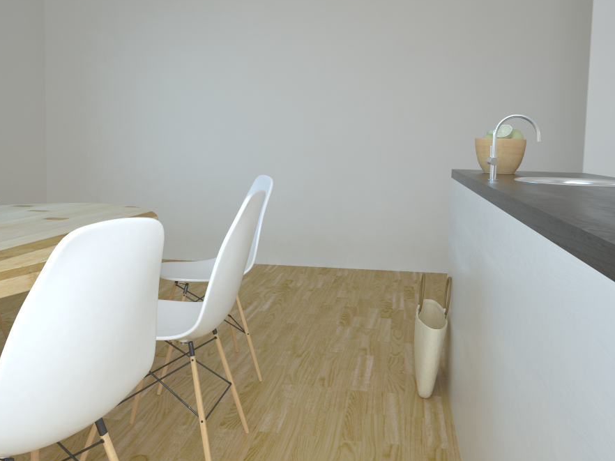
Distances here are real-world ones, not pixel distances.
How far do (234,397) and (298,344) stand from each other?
3.52ft

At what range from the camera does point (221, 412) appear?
2.46 metres

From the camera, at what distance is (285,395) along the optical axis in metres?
2.62

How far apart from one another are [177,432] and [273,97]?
136 inches

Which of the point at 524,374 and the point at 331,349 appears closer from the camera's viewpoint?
the point at 524,374

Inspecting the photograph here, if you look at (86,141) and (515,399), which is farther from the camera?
(86,141)

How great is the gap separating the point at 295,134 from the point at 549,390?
14.5 ft

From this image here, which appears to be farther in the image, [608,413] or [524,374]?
[524,374]

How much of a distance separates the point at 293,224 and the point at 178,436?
10.4 ft

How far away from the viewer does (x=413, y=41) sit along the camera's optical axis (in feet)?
16.2

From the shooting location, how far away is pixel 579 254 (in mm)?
797

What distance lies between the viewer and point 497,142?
2.41 meters

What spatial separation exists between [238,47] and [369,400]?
11.6 ft

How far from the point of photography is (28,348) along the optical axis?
1.10 meters

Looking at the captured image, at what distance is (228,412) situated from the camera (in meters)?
2.46

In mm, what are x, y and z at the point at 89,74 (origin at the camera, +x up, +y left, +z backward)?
(1370, 1909, -5398)

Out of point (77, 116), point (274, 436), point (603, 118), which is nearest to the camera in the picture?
point (274, 436)

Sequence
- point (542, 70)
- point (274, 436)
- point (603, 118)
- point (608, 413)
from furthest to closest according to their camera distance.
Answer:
point (542, 70) > point (603, 118) > point (274, 436) > point (608, 413)

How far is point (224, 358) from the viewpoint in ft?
7.18

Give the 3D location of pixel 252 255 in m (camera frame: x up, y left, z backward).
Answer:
(-0.11, 0.24, -2.70)

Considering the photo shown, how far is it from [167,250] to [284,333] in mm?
2349

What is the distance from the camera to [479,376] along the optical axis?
1.72m

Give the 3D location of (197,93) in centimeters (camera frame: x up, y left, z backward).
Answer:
(118, 94, -528)
